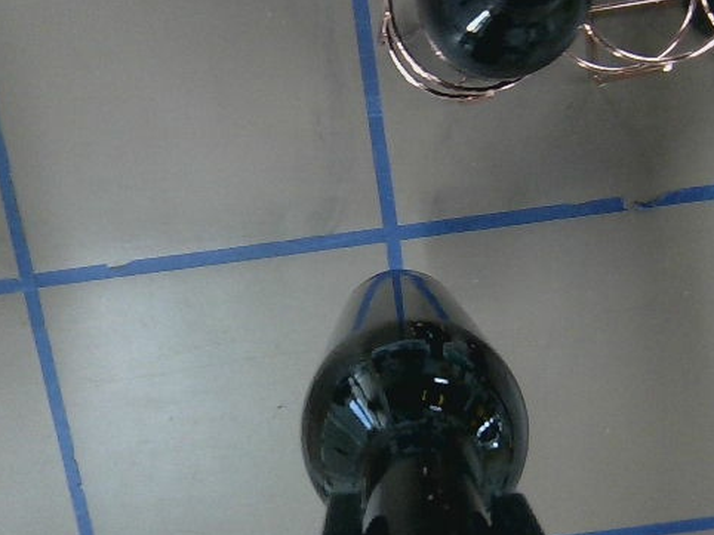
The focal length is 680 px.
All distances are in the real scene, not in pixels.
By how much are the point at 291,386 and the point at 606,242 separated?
234mm

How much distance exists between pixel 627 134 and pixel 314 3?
0.705 ft

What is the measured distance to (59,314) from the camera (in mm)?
467

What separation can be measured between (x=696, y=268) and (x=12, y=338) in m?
0.464

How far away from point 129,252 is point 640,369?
35.5 centimetres

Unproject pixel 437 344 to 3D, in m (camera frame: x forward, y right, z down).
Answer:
(0.198, 0.023, 0.022)

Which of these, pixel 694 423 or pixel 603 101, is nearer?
pixel 603 101

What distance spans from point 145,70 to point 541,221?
0.889ft

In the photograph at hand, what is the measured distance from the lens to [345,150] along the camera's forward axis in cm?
44.3

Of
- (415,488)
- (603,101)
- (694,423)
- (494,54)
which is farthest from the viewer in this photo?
(694,423)

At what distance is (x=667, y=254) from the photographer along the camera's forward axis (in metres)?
0.450

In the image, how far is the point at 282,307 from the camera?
1.518 feet

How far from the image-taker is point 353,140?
442mm

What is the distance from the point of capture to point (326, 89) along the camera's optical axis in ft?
1.432

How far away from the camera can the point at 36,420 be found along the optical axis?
481 millimetres

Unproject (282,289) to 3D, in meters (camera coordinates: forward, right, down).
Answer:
(0.460, -0.050, 0.015)

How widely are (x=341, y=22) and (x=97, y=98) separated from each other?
16.2 centimetres

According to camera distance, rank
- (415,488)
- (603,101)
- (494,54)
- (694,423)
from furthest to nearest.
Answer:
1. (694,423)
2. (603,101)
3. (494,54)
4. (415,488)

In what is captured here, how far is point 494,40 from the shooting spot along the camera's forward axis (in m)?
0.267

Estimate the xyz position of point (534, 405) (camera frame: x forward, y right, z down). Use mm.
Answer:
(471, 123, 96)

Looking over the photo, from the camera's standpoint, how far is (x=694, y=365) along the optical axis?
0.463 metres

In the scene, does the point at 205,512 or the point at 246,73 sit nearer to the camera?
the point at 246,73

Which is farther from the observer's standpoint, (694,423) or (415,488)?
(694,423)
